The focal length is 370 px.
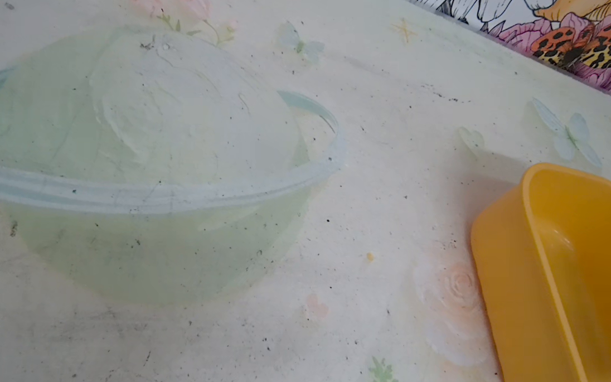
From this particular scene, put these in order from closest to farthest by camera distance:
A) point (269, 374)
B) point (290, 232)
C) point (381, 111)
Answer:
point (269, 374) → point (290, 232) → point (381, 111)

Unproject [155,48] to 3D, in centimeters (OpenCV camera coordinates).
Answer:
(-11.1, -9.6, 28.6)

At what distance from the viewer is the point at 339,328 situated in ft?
0.788

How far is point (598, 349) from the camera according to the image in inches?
13.09

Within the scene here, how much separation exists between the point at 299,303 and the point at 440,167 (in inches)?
7.80

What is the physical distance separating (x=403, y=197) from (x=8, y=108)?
27.8 centimetres

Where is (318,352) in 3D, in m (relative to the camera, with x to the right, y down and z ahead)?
(0.008, 0.095, 0.227)

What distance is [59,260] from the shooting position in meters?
0.193

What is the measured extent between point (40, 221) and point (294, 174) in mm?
161

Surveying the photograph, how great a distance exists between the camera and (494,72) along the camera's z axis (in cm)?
48.1

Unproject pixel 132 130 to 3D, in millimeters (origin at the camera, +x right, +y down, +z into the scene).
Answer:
(-112, -36, 247)

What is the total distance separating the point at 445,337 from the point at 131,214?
0.756 feet

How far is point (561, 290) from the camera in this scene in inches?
13.67

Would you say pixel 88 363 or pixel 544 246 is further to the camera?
pixel 544 246

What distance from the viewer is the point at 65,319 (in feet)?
0.595

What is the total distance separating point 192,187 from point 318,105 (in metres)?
0.136

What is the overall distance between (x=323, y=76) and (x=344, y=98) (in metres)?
0.027

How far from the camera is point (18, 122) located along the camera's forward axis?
219 mm

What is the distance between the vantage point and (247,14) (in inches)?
13.58

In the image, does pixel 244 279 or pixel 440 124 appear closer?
pixel 244 279

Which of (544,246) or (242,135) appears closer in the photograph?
(242,135)

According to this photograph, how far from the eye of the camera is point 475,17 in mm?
537

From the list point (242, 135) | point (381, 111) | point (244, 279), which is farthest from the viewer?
point (381, 111)
